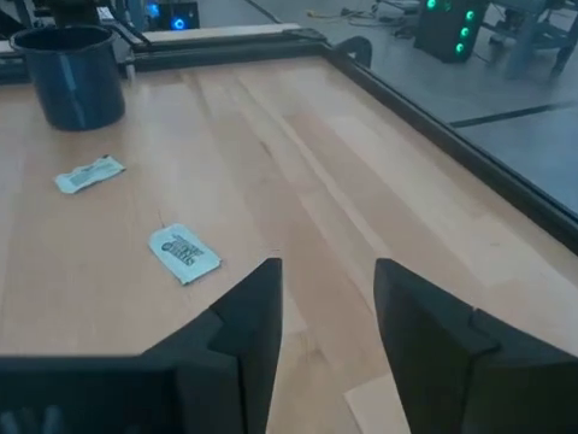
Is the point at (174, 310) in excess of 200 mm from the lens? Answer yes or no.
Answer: yes
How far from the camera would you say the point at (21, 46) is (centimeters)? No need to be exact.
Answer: Estimated at 41 cm.
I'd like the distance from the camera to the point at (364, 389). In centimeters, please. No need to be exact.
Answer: 23 cm or so.
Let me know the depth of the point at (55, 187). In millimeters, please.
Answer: Approximately 366 mm.
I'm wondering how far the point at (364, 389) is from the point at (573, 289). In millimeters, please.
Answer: Best guess: 197 mm.
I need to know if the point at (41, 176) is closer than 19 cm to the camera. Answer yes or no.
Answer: no
